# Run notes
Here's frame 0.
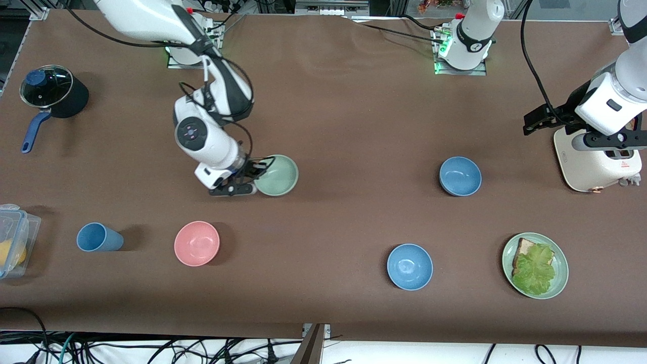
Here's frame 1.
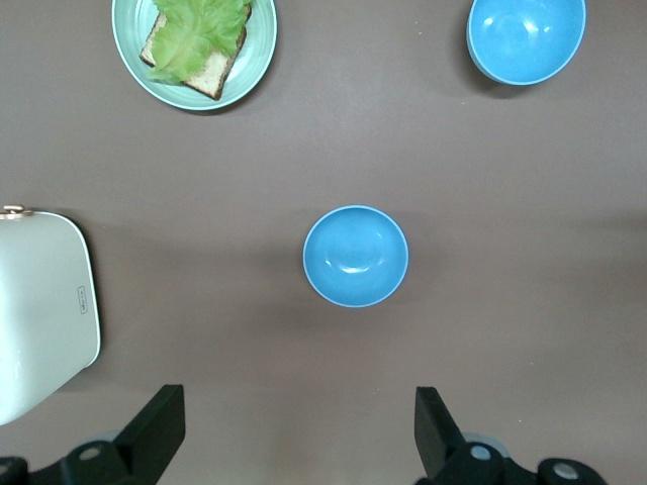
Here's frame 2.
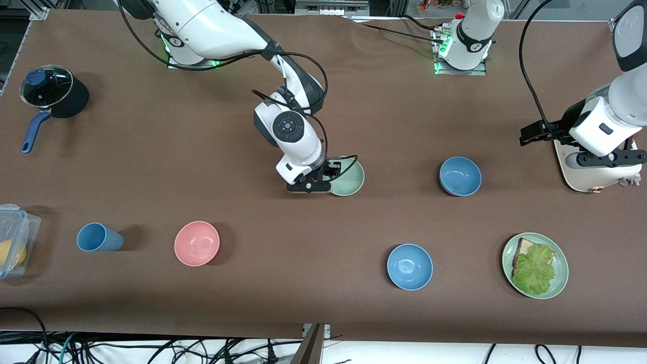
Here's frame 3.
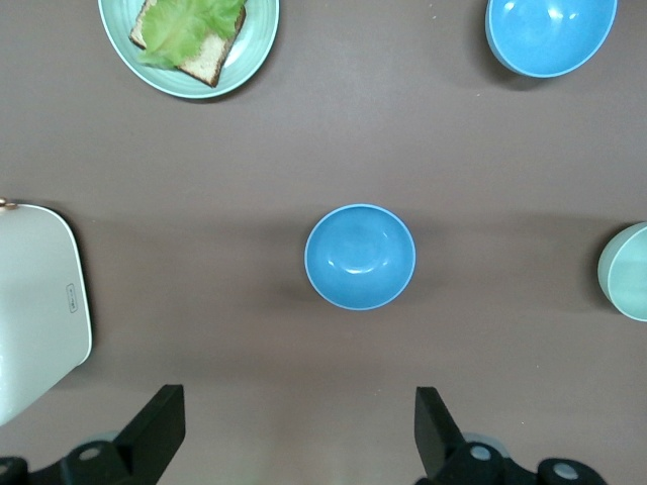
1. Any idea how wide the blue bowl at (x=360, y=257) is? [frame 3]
5.5 inches
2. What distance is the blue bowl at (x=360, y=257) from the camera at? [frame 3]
20.7 inches
